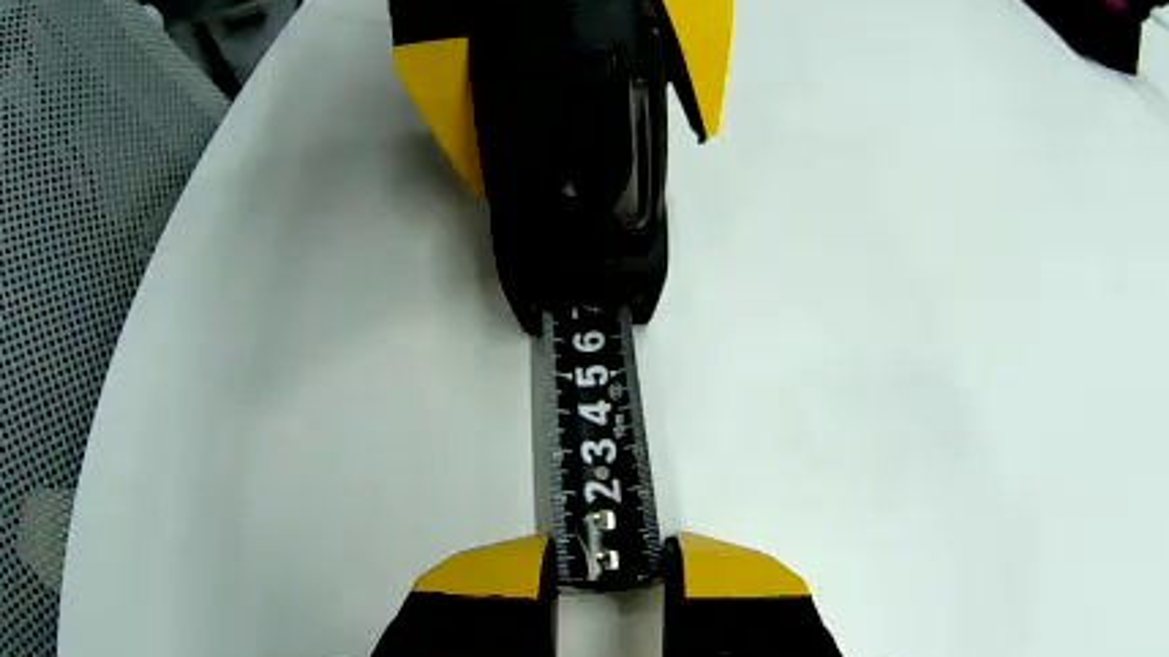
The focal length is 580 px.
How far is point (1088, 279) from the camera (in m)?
0.17
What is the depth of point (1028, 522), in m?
0.12
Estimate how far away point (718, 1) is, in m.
0.14
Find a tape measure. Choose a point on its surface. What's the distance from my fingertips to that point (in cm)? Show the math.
Where the fingertips would meet: at (629, 515), depth: about 12.5 cm
Tape measure: at (589, 418), depth: about 13.4 cm
Forward = object depth - fingertip depth = 13.4 - 12.5 = 0.9 cm
Right of the fingertips: about -0.9 cm
Down from the fingertips: about -2.2 cm
Straight-line distance = sqrt(forward^2 + right^2 + down^2) = sqrt(0.9^2 + (-0.9)^2 + (-2.2)^2) = 2.5 cm
